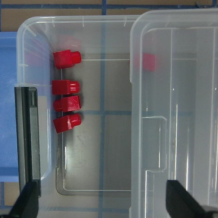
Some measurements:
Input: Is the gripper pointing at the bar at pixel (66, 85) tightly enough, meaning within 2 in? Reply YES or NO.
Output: NO.
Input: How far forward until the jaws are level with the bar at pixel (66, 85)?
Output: 0.292 m.
